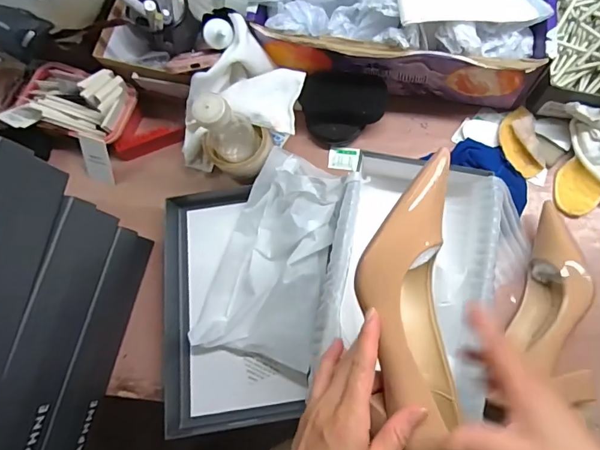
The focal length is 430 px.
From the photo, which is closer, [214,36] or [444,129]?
[214,36]

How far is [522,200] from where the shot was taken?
1.912 ft

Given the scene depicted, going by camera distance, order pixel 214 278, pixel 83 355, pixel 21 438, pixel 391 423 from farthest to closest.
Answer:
pixel 214 278 > pixel 83 355 > pixel 21 438 > pixel 391 423

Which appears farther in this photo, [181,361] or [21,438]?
[181,361]

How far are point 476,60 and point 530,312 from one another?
1.124 feet

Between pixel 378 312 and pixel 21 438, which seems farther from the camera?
pixel 21 438

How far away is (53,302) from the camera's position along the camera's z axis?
0.504 m

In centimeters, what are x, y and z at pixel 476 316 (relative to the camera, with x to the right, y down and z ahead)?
(20.8, 10.5, 49.1)

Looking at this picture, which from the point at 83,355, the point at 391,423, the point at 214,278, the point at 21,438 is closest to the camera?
the point at 391,423

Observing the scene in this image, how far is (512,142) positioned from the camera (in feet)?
1.934

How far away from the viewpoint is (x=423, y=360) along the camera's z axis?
15.35 inches

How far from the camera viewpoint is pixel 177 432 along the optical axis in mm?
603

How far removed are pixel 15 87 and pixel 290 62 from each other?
0.462 metres

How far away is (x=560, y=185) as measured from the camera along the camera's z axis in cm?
58.3

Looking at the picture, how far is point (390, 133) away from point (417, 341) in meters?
0.355

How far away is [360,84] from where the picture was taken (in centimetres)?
60.3

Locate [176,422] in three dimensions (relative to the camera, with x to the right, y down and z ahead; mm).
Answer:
(-144, 239, 607)

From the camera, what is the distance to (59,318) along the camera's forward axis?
51.8 cm

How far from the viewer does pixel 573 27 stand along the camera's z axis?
554 millimetres

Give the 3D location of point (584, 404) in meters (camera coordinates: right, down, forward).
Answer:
(0.356, 0.223, 0.516)

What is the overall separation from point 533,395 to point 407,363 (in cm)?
9.6

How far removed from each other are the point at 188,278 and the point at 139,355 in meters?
0.118

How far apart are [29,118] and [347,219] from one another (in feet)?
1.625
